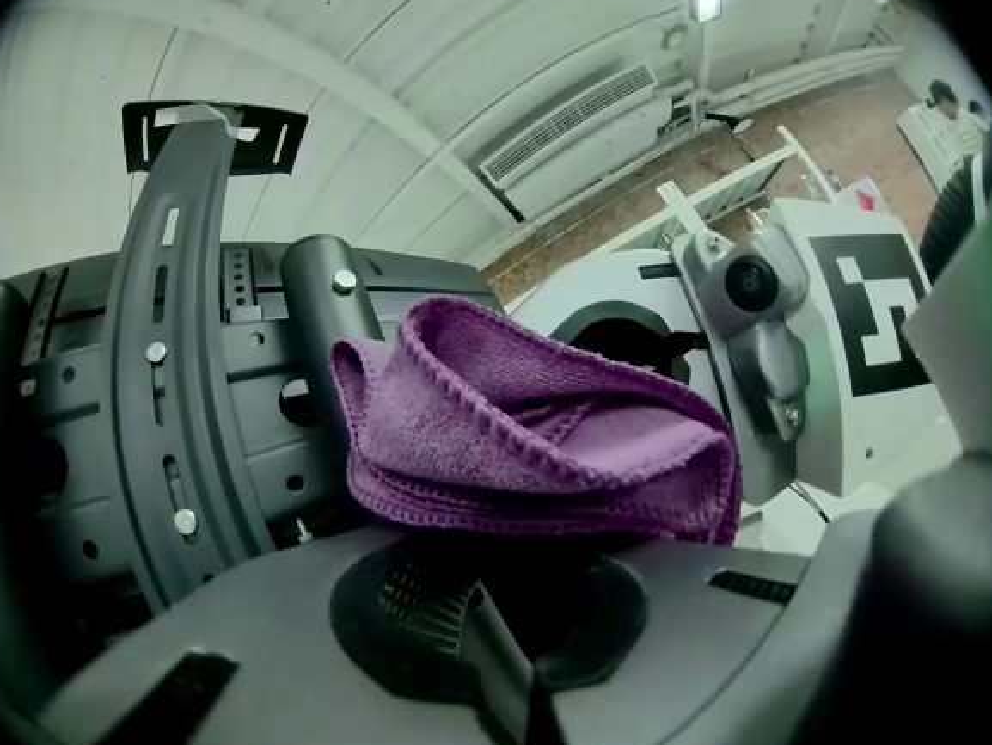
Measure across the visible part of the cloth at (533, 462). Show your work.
Actual size ~ 5.3 cm
Opposite edges: (530, 532), (541, 336)
Size in pixels = sqrt((541 - 530)**2 + (532 - 336)**2) = 196 px
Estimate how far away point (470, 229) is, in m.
2.195
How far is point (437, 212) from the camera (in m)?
1.844
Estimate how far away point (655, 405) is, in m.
0.068
